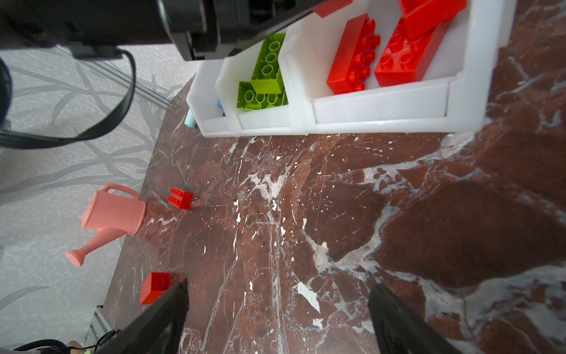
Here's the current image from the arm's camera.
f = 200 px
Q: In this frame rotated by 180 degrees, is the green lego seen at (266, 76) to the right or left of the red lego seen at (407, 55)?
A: Right.
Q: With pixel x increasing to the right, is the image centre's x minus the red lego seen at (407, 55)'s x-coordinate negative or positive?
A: Negative.
